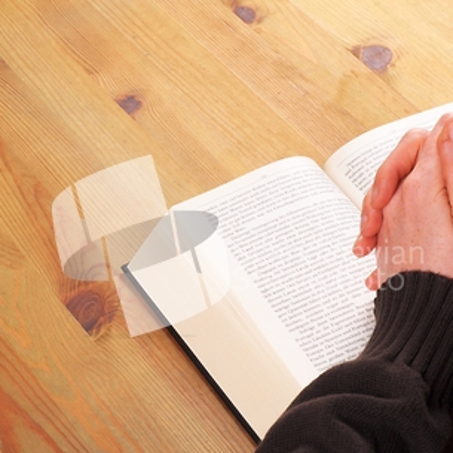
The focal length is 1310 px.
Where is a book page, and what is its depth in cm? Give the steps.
Location: (294, 262)
Opposite edges: (259, 170), (336, 363)
Size in the image = sqrt((336 - 259)^2 + (363 - 170)^2) = 208 px
True size: about 14.0 cm
Depth = focal length * true size / size in the image = 1310 * 14.0 / 208 = 88.2 cm
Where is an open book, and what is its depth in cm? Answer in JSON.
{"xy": [309, 275], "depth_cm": 87.6}
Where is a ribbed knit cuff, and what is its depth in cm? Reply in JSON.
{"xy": [431, 330], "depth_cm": 83.7}
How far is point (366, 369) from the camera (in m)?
0.805
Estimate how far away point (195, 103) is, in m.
1.016
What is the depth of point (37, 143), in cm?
98.9
